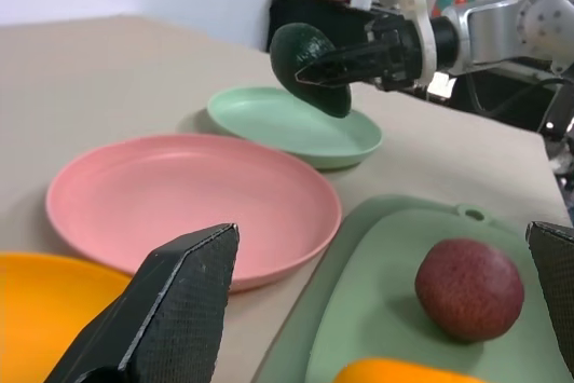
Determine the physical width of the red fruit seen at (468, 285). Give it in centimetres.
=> I'd say 6.0 cm.
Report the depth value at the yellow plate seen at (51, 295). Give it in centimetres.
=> It's 20.9 cm away.
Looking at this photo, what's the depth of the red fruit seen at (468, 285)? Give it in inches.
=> Depth: 9.0 in.
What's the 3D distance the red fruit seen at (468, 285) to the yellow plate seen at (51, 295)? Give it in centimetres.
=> approx 21.4 cm
